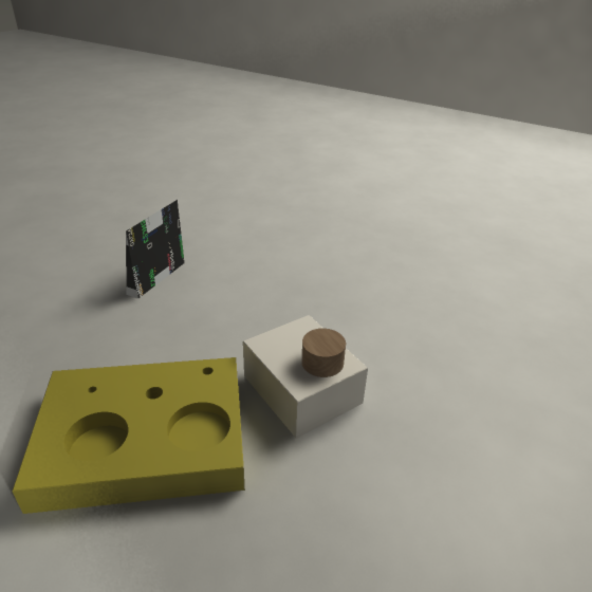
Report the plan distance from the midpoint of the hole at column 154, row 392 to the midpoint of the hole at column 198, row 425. 1.7 in.
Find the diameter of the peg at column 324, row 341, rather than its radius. 1.2 in.
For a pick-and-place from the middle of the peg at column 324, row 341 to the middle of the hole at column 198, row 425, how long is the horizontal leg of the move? 3.6 in.
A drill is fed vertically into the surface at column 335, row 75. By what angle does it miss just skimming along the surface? 0 deg.
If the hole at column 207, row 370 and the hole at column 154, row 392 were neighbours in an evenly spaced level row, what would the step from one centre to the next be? 1.6 in.
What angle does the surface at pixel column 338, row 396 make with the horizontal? 90 deg.
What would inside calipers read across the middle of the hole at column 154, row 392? 0.5 in.
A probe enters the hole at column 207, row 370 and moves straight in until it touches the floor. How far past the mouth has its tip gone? 0.2 in.
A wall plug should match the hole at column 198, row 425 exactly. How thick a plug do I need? 1.6 in.
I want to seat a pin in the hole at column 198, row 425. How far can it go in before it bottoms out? 0.4 in.
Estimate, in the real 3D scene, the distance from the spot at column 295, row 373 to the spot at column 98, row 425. 5.3 in.
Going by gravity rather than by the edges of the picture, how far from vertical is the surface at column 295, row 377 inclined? 90 deg.
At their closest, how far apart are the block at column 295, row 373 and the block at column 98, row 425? 0.2 in.
